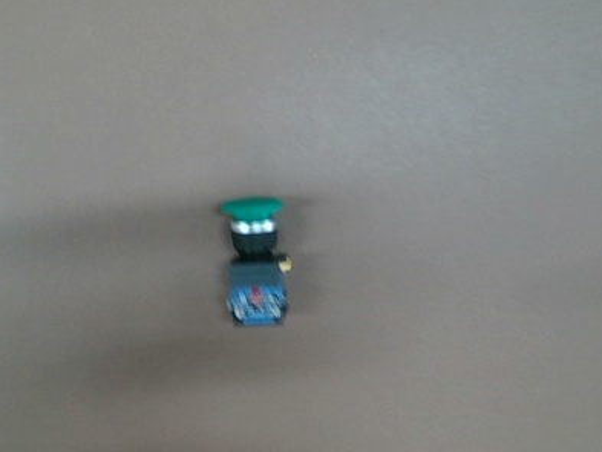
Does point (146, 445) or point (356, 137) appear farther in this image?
point (146, 445)

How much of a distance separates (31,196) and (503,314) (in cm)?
32.5

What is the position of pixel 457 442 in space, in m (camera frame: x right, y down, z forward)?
(0.109, 0.151, 0.408)

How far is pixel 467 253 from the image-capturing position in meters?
0.393

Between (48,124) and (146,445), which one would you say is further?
(146,445)

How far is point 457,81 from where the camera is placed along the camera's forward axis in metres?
0.380

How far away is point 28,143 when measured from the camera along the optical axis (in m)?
0.387

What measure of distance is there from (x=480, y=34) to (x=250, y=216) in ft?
0.598

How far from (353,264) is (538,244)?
122mm

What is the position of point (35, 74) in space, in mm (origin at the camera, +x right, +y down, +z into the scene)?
(-171, -98, 382)

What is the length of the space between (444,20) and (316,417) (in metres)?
0.274

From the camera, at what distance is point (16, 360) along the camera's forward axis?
0.404 metres

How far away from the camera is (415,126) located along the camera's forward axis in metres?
0.384

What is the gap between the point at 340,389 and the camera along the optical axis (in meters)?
0.405

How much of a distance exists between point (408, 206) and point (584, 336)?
0.490 feet

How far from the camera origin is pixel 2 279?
39.8 cm

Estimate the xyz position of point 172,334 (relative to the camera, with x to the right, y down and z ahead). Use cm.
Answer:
(-8.8, 7.5, 40.1)

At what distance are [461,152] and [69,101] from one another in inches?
10.04

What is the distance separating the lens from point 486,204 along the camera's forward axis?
389 mm

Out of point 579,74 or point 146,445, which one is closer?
point 579,74

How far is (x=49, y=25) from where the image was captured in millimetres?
378
